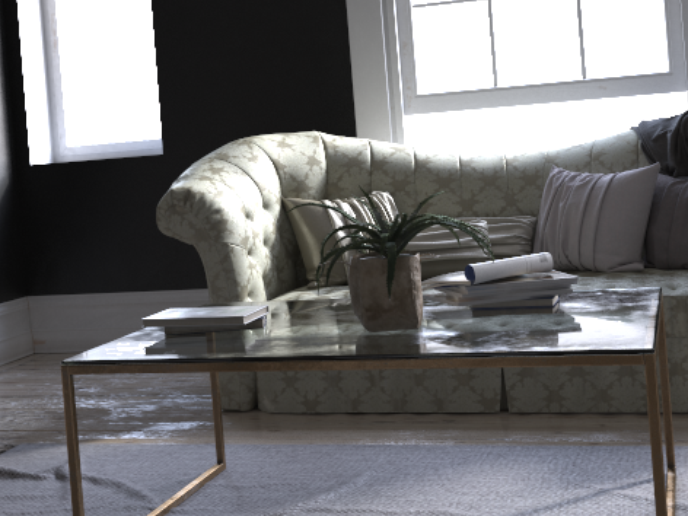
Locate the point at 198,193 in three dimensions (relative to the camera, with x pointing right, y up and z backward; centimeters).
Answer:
(-60, 27, -530)

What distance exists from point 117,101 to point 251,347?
445cm

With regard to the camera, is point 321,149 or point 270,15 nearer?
point 321,149

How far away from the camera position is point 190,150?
23.1 ft

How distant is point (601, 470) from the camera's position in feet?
13.5

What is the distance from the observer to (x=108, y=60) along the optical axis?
7.45m

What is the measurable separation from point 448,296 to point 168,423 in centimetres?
181

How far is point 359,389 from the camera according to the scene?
516cm

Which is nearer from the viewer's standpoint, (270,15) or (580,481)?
(580,481)

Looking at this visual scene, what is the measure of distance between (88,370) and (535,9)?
3.89 metres

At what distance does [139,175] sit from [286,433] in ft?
8.69

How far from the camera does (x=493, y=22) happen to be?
21.4 feet

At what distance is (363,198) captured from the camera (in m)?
5.90

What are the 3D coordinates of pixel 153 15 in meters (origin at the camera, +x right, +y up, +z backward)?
(-1.04, 1.34, -7.00)

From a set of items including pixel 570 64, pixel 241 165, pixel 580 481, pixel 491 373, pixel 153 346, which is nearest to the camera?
pixel 153 346

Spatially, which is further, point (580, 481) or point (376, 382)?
point (376, 382)

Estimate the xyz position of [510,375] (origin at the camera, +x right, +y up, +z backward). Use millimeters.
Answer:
(624, -439, -5024)

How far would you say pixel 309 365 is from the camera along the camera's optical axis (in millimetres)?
3125

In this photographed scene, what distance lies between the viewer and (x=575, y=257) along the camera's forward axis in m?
5.50

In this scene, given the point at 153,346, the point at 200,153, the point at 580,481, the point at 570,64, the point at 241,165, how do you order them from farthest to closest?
the point at 200,153, the point at 570,64, the point at 241,165, the point at 580,481, the point at 153,346

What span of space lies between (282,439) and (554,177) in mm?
1809

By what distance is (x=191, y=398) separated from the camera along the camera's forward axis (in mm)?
5698

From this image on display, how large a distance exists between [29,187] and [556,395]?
3.59m
